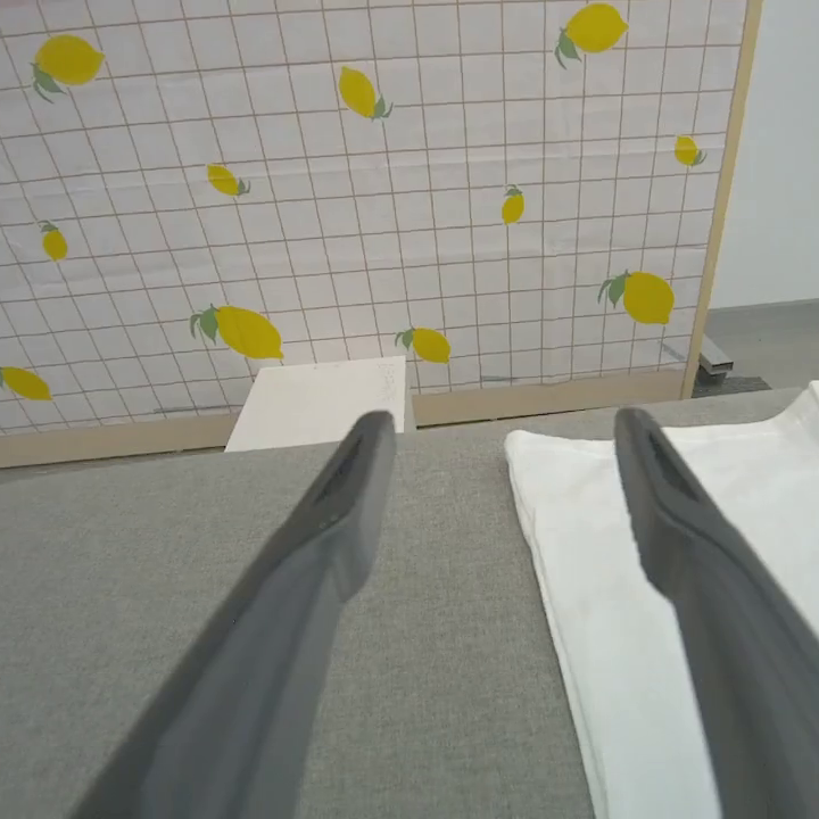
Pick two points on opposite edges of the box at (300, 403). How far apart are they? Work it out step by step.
True span ≈ 22.9 cm
Endpoints: (241, 411), (408, 391)
Span in the image = √((408 - 241)² + (411 - 391)²) = 168 px
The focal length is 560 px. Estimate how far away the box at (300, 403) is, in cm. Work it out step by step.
Distance from the camera = focal length × true span / span in the image = 560 × 22.9 / 168 = 76.3 cm
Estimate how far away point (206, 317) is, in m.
0.79
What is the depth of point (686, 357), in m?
0.92
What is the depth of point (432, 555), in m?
0.26
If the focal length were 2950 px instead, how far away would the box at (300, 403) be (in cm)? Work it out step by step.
Distance from the camera = focal length × true span / span in the image = 2950 × 22.9 / 168 = 402.1 cm
